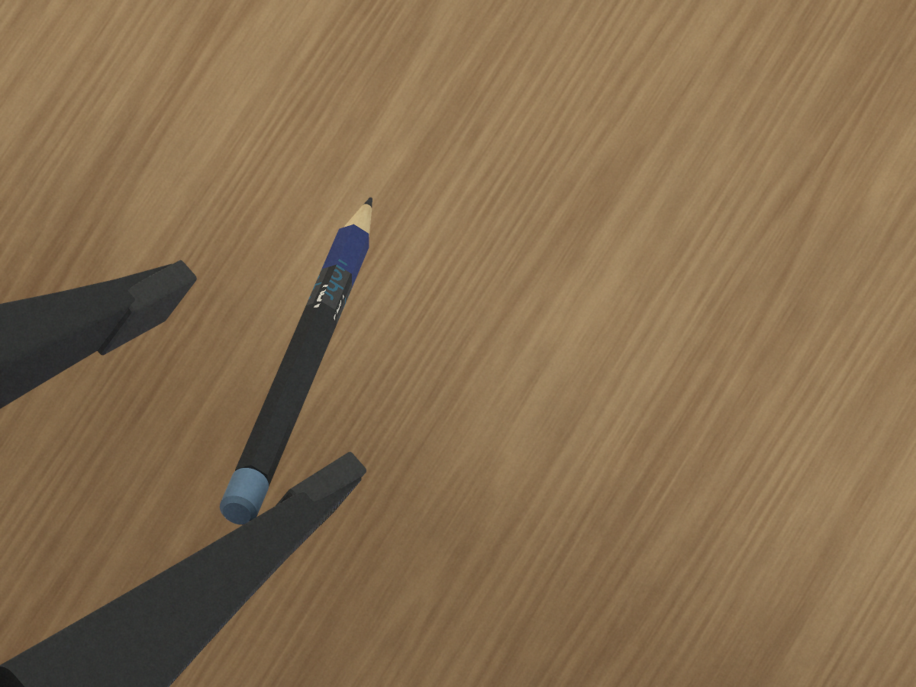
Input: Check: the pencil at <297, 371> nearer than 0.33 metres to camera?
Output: no
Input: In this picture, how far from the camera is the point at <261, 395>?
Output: approx. 1.91 metres
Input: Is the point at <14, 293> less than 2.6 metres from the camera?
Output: yes
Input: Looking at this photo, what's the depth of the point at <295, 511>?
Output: approx. 0.74 metres
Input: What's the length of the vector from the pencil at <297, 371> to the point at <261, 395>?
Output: approx. 1.14 metres
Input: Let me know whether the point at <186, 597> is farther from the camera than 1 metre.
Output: no
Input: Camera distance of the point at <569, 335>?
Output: approx. 1.92 metres
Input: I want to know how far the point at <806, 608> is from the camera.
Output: approx. 1.88 metres
